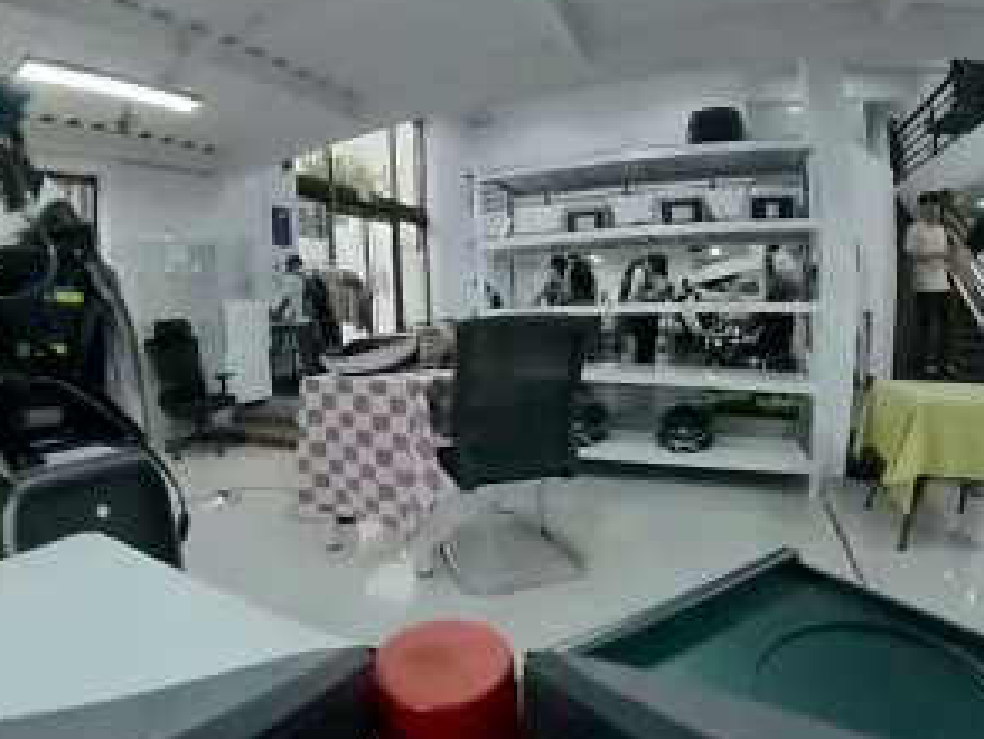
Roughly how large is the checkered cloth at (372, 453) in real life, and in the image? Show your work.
Real size ≈ 59.1 cm
Edge pixels: (372, 377), (372, 522)
Size in the image = 522 - 377 = 145 px
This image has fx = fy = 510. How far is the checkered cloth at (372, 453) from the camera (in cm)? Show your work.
Depth = focal length × real size / size in the image = 510 × 59.1 / 145 = 207.9 cm
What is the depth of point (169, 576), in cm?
36.1
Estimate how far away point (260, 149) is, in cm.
432.5
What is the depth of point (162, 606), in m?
0.322
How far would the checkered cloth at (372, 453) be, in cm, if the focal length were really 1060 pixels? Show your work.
Depth = focal length × real size / size in the image = 1060 × 59.1 / 145 = 432.0 cm
